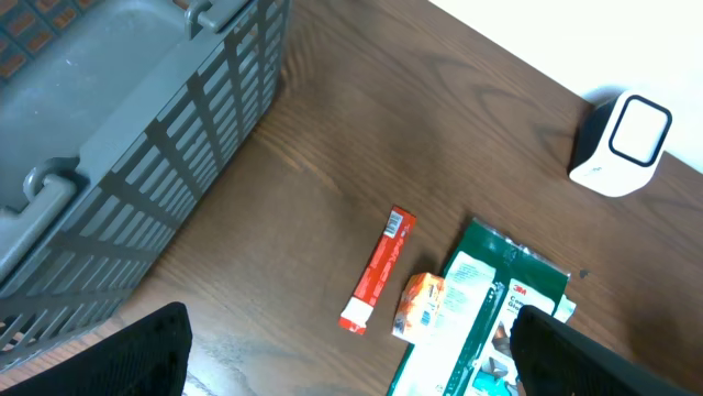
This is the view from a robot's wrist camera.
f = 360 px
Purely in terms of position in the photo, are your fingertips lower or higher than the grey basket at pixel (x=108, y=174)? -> lower
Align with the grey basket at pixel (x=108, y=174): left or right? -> left
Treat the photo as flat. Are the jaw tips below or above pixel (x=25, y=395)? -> above
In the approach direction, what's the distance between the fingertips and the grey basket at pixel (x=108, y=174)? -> 0.103 m
